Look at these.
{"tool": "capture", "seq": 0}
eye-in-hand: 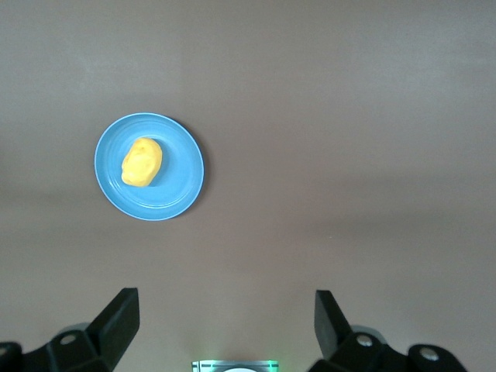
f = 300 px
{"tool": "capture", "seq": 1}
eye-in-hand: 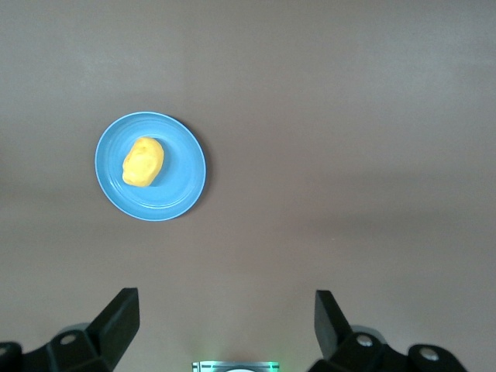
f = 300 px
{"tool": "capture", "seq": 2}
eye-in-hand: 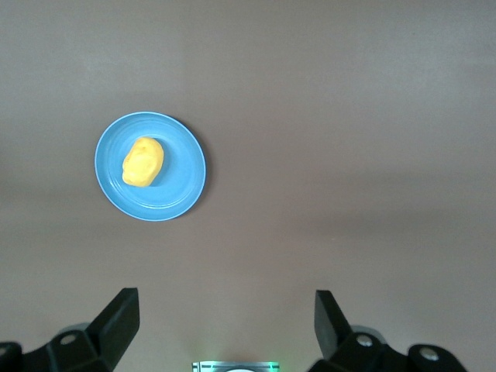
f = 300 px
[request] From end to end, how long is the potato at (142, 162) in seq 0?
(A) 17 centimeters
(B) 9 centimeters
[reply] B
